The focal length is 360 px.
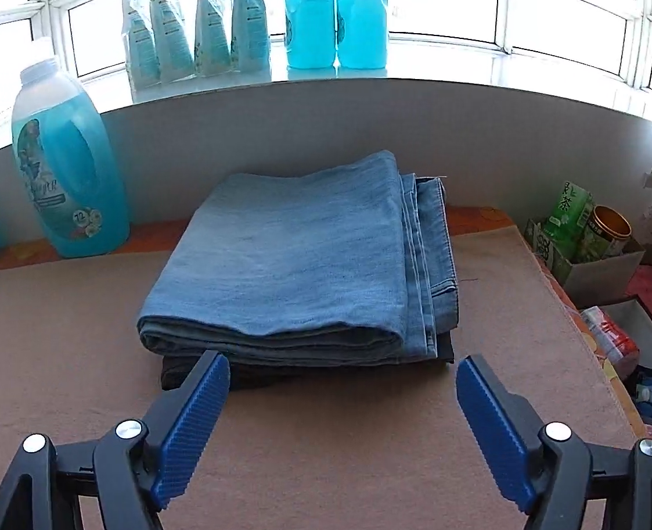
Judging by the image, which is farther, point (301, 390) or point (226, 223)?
point (226, 223)

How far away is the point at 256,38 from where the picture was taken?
1.497 feet

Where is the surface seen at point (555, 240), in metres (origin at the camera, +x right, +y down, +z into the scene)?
(0.326, -0.035, 0.436)

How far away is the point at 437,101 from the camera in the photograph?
15.70 inches

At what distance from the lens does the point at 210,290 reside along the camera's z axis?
0.940ft

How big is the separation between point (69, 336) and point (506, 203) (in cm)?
60.1

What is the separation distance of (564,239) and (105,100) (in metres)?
0.725

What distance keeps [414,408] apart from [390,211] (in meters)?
0.167

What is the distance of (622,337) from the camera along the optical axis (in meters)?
0.322

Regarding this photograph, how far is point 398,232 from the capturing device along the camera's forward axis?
290 millimetres

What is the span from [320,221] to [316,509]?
0.819ft

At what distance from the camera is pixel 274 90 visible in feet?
1.268

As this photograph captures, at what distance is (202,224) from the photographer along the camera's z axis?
1.201 feet

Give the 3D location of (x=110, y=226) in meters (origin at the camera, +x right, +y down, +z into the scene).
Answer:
(-0.293, -0.051, 0.422)

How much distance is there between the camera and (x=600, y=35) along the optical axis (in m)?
0.885

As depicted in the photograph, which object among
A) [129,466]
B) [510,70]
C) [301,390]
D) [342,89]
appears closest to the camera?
[129,466]

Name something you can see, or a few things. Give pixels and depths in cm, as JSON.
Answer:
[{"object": "large blue detergent bottle", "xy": [66, 176], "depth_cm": 35.8}, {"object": "blue denim pants", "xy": [304, 269], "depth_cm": 29.4}, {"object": "tan table", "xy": [339, 507], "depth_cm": 19.7}, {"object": "dark folded garment", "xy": [246, 376], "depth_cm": 26.3}]

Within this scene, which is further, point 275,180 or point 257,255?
point 275,180
